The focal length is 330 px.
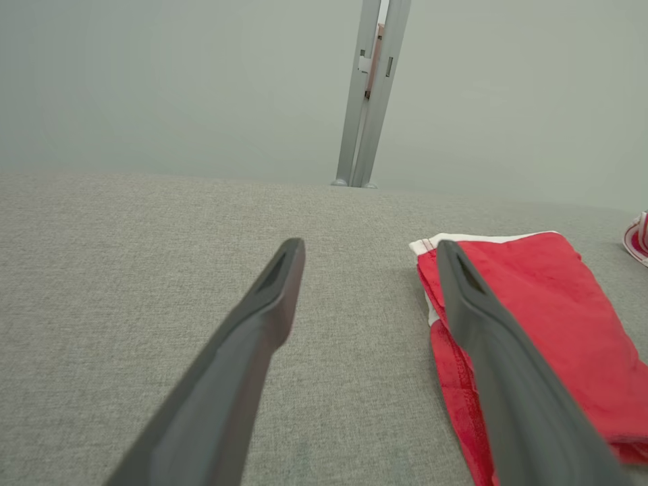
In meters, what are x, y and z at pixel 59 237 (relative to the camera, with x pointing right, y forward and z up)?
(-0.206, 0.273, 0.005)

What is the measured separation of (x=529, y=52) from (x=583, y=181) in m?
0.415

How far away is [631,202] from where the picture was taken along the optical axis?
2.888ft

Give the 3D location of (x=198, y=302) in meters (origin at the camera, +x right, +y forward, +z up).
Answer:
(-0.083, 0.231, -0.040)

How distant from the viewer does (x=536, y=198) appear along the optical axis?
0.827m

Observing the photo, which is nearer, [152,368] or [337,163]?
[152,368]

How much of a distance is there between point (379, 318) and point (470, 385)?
76mm

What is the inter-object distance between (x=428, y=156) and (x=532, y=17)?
330 millimetres

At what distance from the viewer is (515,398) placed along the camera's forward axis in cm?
5.9

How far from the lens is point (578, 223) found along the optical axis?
1.401 ft

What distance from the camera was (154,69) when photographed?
58.2cm

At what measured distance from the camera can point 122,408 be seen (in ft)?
0.572

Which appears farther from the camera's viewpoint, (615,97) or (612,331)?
(615,97)

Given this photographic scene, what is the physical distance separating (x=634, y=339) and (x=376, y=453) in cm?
24.8

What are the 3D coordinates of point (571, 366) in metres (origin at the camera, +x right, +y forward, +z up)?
(0.141, 0.174, -0.071)

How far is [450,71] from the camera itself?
621mm

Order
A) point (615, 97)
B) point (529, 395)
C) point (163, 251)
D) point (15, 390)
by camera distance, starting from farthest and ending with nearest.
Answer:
point (615, 97) > point (163, 251) > point (15, 390) > point (529, 395)

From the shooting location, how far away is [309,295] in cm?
24.7

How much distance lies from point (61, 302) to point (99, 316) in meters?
0.030

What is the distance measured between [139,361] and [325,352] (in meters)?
0.105

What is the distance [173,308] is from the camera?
0.740ft

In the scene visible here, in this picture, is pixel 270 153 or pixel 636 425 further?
pixel 270 153

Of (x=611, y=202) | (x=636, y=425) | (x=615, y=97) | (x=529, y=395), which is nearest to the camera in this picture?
(x=529, y=395)
